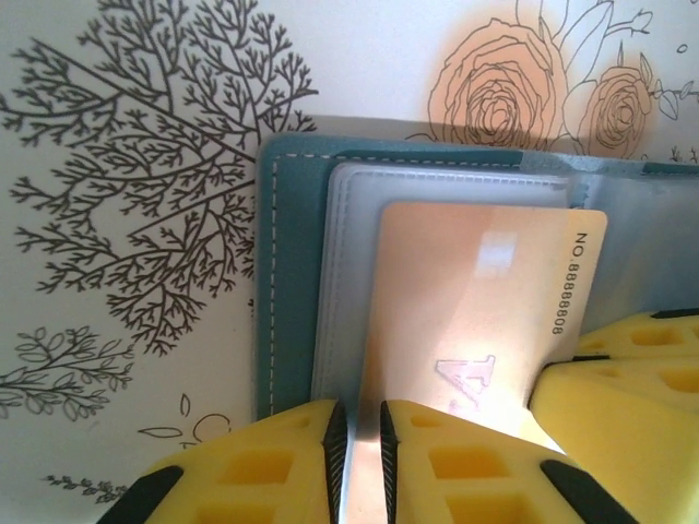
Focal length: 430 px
Q: I need the actual distance from the gold credit card located at (481, 295) to the teal card holder located at (286, 273), not the on-screen one.
A: Close to 4.2 centimetres.
Q: I need the actual distance from point (622, 144) to point (116, 467), not the on-screen one.
A: Close to 14.3 centimetres.
Q: I need the actual distance from point (244, 449) to point (612, 241), not the on-screen one.
A: Close to 10.0 centimetres.
Q: I need the actual distance from point (272, 355) to point (131, 334), not the on-screen one.
A: Close to 2.6 centimetres.
Q: Estimate how far from the lens the teal card holder located at (286, 273) is.
A: Roughly 8.0 centimetres from the viewpoint.
Q: How much extra distance from the camera does point (622, 144) have compared with the gold credit card located at (481, 295)?
A: Depth difference is 2.5 centimetres.
Q: Looking at this photo, what's the depth of point (244, 449)?
A: It's 6.9 centimetres away.
Q: Of point (612, 241) and point (116, 467), which lies nearer to the camera?
A: The nearer one is point (116, 467).
